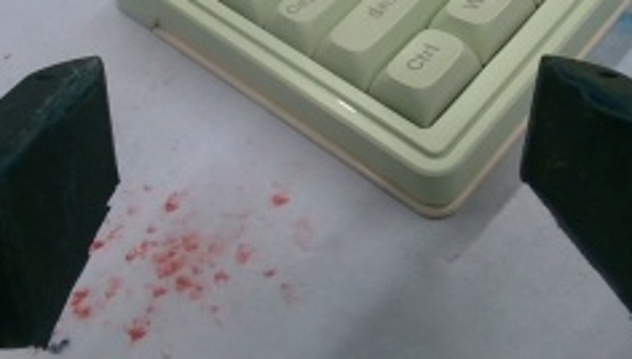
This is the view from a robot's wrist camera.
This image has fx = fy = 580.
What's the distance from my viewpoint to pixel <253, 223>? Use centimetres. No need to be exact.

about 16 cm

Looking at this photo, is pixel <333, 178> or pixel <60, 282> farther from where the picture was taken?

pixel <333, 178>

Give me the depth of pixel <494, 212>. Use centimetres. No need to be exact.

about 15 cm

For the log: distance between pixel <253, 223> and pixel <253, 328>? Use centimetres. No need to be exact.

about 3 cm

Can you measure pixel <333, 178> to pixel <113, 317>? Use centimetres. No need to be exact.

about 7 cm

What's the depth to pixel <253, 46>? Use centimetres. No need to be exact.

about 16 cm

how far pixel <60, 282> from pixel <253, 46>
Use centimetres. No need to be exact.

about 9 cm

